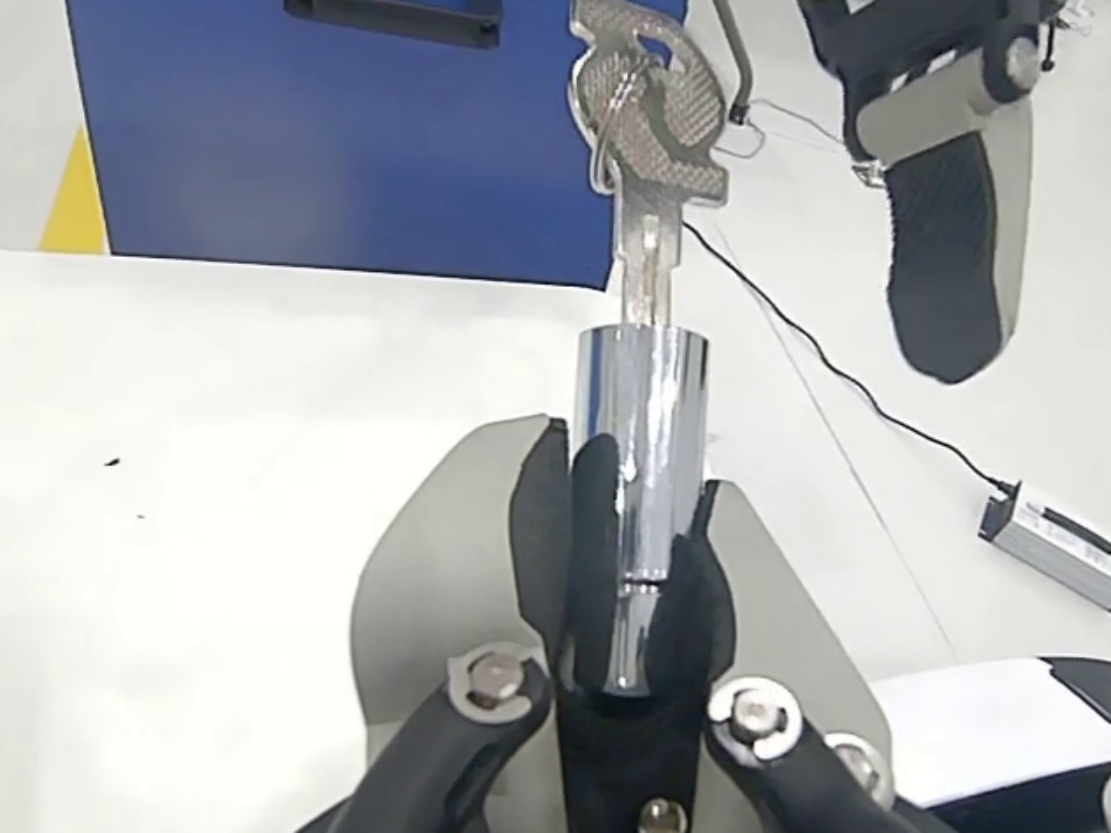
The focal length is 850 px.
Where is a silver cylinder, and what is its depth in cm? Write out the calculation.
Pixel: (639, 389)
Opposite edges: (634, 695), (642, 326)
Apparent size = √((642 − 634)² + (695 − 326)²) = 369 px
True size ≈ 4.9 cm
Depth = focal length × true size / apparent size = 850 × 4.9 / 369 = 11.3 cm
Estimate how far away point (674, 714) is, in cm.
10.5
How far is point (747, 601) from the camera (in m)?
0.101
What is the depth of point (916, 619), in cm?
138.2
